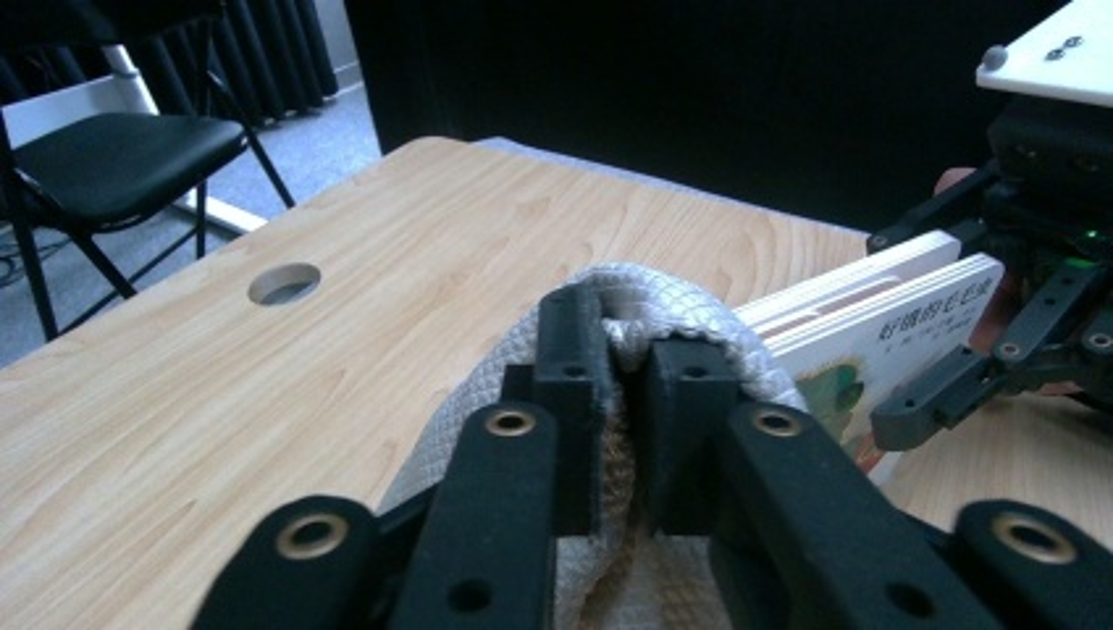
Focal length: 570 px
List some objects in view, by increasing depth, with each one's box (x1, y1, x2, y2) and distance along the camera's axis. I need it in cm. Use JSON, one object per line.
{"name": "black folding chair", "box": [0, 0, 294, 339], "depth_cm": 93.0}
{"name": "black curtain", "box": [346, 0, 1063, 231], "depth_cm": 101.1}
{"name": "black curtain", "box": [0, 0, 339, 126], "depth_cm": 209.0}

